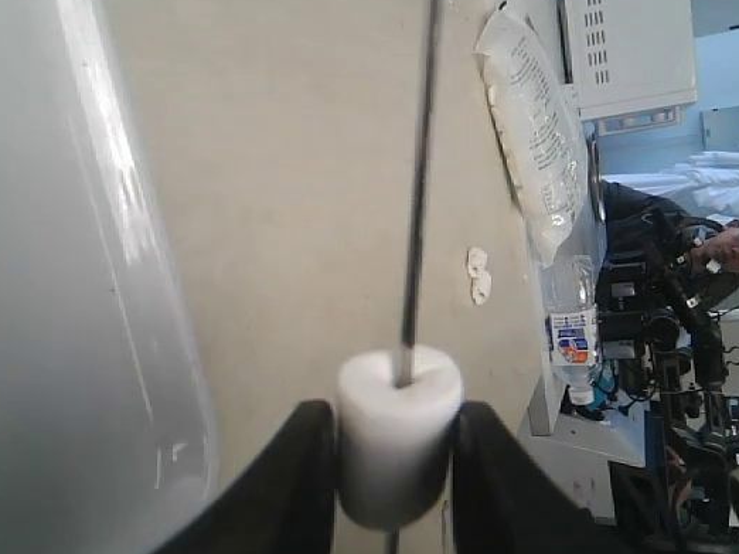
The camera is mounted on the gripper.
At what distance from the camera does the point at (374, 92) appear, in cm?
Approximately 43.6 cm.
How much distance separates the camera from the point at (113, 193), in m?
Roughly 0.209 m.
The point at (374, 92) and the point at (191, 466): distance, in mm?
Around 281 mm, point to point.
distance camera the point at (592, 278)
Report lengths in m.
Its depth is about 0.884 m.
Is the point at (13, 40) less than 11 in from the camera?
yes
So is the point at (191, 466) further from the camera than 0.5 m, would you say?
no
